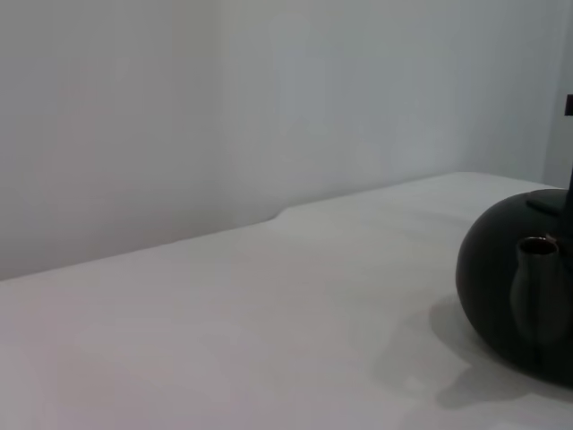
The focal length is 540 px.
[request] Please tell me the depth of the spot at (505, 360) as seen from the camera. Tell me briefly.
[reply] 33.6 cm from the camera.
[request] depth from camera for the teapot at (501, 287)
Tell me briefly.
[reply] Close to 29.6 cm.
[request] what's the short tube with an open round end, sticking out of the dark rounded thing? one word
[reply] spout
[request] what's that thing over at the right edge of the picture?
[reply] it's a dark, rounded teapot with a short spout.
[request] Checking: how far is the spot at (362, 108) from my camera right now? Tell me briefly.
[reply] About 63.2 cm from the camera.
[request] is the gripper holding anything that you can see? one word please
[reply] no
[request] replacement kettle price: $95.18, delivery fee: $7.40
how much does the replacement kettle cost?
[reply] the replacement kettle costs $95.18.
